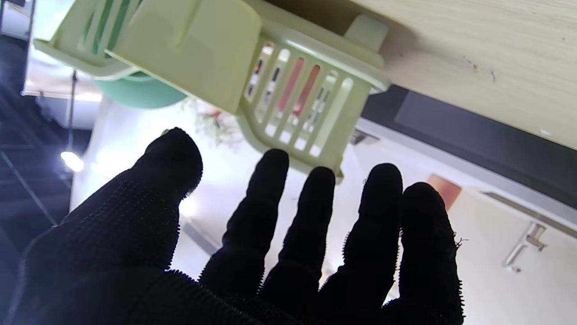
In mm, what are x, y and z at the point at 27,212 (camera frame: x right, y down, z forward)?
(-2723, 490, 2607)

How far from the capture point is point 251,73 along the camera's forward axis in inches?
11.21

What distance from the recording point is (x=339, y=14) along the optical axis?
0.312 m

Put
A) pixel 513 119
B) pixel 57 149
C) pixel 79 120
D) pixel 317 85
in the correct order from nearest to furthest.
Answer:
1. pixel 317 85
2. pixel 513 119
3. pixel 79 120
4. pixel 57 149

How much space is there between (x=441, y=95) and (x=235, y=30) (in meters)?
0.399

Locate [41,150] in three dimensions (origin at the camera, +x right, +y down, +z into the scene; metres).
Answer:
(-3.196, -0.217, 3.257)

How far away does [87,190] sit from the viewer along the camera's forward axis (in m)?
1.178

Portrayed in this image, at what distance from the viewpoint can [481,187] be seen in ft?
1.725

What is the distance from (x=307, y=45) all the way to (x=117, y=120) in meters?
1.077

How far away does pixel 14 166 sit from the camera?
9.591 ft

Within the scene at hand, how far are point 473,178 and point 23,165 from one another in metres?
4.356

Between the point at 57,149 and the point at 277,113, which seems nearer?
the point at 277,113

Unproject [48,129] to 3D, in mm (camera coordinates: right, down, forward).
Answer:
(-3348, -547, 3521)

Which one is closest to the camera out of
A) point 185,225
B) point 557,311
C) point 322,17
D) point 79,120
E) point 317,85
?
point 317,85

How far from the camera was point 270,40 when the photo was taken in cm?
28.2

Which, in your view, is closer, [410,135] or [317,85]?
[317,85]

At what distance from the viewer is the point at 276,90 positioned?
294 millimetres

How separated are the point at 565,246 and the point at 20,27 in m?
4.188

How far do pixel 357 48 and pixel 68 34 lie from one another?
14.36 inches

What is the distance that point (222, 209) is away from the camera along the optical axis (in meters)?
0.913

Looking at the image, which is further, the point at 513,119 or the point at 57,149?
the point at 57,149

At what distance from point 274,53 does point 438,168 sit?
50.2cm

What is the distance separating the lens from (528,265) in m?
0.478
